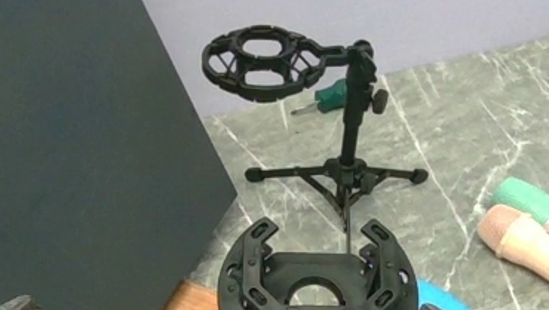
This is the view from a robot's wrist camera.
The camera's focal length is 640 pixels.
point-to-point distance the surface at column 304, row 135–the surface at column 487, row 140: 218 mm
the surface at column 294, row 163 ↔ the surface at column 40, row 287 distance: 369 mm
the surface at column 40, row 287 depth (from camera): 430 mm
the surface at column 166, row 168 observed depth: 558 mm
depth to the surface at column 487, row 140: 783 mm
the surface at column 58, row 120 to the surface at column 166, row 168 straight line: 120 mm
